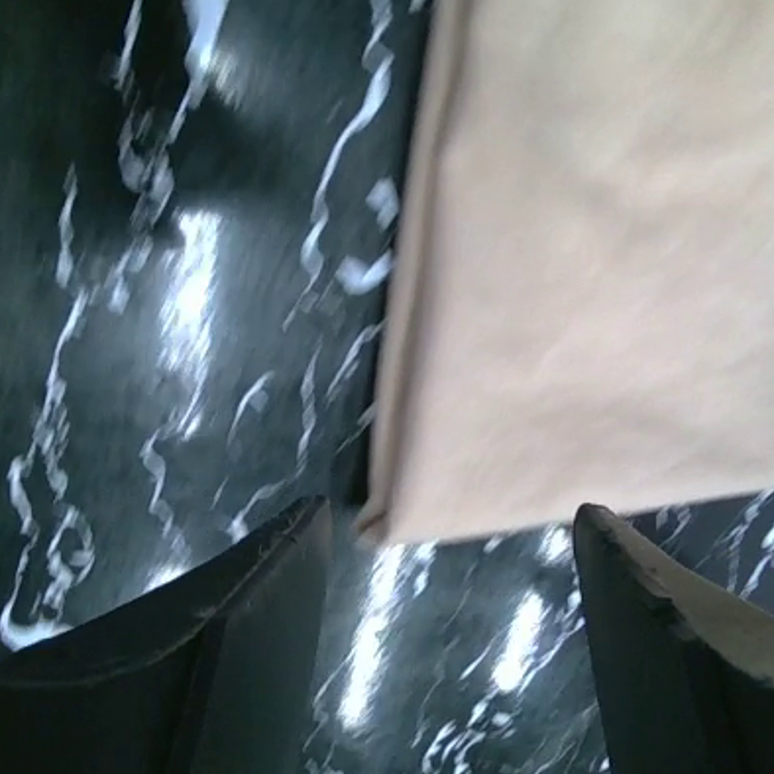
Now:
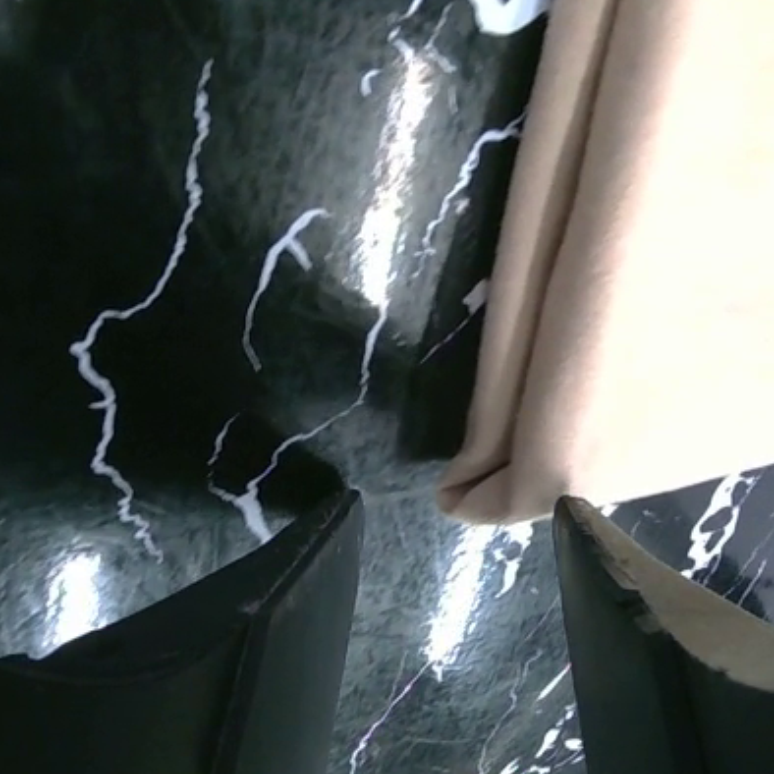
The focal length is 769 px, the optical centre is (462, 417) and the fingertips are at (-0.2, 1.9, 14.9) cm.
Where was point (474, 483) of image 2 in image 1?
[370, 523]
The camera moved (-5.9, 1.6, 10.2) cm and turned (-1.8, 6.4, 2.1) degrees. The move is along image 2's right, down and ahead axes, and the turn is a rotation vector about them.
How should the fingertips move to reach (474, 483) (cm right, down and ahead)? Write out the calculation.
Same point in image 1: (370, 523)
Lens distortion: small
Without the rotation = (370, 523) rotated by (1.8, -6.4, -2.1) degrees = (285, 505)
Shift in x = 285 - 474 = -189 px
Pixels from centre = 285 - 462 = -177 px
Depth = (focal length * move right - pixels from centre * move ahead) / shift = (769 * (-5.9) - (-177) * 10.2) / (-189) = (-4537.1 - (-1805.4)) / (-189) = -2731.7 / (-189) = 14.5 cm
Right of the camera = (x - centre x) * depth / focal length = (474 - 462) * 14.5 / 769 = 0.2 cm
Down from the camera = (y - centre y) * depth / focal length = (483 - 417) * 14.5 / 769 = 1.2 cm
From the fingertips = (right, down, depth) - fingertips = (0.2, 1.2, 14.5) - (-0.2, 1.9, 14.9) = (0.4, -0.7, -0.4) cm
Would closing now pinch that exact spot? yes
